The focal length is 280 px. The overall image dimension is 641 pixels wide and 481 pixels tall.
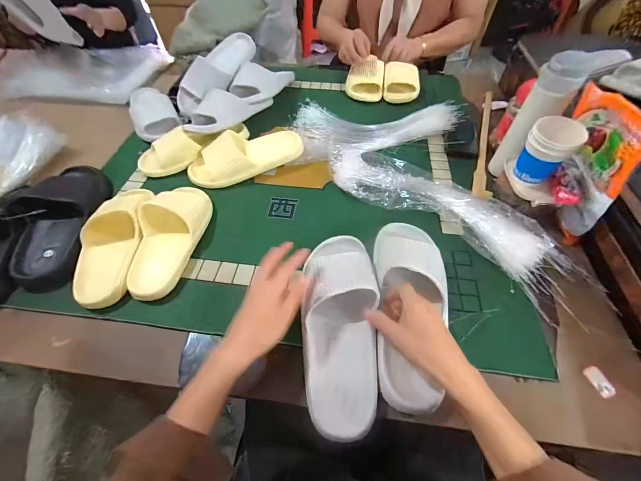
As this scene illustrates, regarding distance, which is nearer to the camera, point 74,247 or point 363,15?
point 74,247

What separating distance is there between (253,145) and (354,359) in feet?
1.639

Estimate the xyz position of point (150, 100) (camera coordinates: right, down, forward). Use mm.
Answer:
(-417, -343, 692)

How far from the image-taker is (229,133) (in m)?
0.615

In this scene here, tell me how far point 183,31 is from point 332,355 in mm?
1241

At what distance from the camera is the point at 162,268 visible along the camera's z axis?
0.460 meters

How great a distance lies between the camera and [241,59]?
29.62 inches

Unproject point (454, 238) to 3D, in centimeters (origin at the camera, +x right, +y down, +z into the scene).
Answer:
(24.5, -0.4, 51.7)

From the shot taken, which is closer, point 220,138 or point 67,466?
point 67,466

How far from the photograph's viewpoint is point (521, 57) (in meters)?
0.785

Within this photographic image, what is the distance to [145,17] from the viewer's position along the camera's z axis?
163.0 cm

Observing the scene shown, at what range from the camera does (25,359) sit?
42.3 cm

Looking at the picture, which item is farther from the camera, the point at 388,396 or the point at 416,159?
the point at 416,159

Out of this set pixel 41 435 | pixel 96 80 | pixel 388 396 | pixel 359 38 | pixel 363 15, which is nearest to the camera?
pixel 388 396

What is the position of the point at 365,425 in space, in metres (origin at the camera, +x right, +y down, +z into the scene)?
(0.053, 0.219, 0.334)

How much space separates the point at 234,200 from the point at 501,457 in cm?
55.6

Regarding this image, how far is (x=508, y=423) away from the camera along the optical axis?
27.2 cm

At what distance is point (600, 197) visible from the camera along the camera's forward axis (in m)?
0.446

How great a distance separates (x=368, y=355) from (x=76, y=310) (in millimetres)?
458

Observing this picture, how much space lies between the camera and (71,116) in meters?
0.862

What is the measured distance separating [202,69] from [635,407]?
1033 millimetres

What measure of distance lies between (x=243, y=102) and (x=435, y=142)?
490mm

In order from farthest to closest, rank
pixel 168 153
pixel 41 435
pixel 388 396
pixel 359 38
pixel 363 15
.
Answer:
pixel 363 15
pixel 359 38
pixel 168 153
pixel 41 435
pixel 388 396
